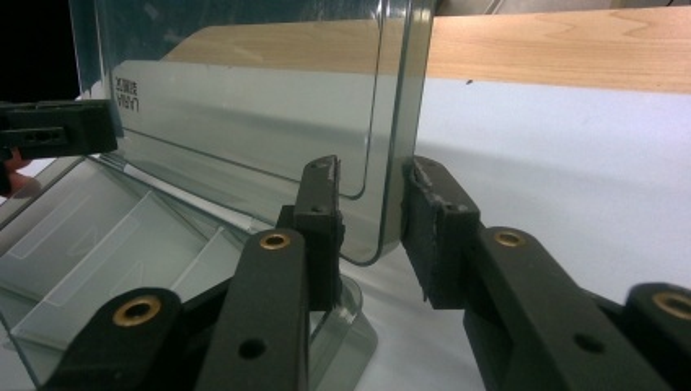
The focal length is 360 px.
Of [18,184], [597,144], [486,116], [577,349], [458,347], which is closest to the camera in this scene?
[577,349]

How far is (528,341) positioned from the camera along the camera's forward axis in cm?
5.0

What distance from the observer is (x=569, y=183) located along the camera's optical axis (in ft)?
0.42

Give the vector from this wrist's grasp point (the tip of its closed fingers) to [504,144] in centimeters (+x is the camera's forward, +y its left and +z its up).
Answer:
(3.7, -5.9, 2.8)

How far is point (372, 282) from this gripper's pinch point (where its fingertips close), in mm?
32

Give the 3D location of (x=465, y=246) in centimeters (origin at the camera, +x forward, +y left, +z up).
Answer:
(7.3, -2.5, -1.1)

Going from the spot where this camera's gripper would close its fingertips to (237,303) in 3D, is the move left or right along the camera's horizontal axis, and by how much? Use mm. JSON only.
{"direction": "left", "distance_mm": 26}

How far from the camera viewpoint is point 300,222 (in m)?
0.07

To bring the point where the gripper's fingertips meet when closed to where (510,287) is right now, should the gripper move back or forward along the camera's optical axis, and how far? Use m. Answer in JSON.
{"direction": "back", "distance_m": 0.055}

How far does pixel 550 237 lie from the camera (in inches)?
4.69

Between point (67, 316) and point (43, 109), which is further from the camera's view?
point (43, 109)

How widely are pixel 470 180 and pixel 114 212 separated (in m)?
0.17

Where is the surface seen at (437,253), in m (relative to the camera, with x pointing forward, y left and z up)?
(0.074, -0.019, -0.012)

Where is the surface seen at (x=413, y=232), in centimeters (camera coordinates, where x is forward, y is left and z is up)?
(8.9, -1.7, -0.9)

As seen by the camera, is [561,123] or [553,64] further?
[553,64]

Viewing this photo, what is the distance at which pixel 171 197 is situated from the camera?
139 mm

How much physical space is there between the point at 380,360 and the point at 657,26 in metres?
0.23

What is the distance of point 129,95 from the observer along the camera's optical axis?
0.18 m

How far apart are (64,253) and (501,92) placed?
0.22 meters

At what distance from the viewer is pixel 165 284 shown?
0.502 ft

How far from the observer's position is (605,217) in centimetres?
11.6

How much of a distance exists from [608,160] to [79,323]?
203mm

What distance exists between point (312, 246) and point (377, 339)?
0.190 feet

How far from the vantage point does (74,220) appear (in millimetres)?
162

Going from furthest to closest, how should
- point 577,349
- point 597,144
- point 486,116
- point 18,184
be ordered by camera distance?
point 18,184, point 486,116, point 597,144, point 577,349

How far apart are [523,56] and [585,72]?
0.04 metres

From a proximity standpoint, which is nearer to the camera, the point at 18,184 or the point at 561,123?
the point at 561,123
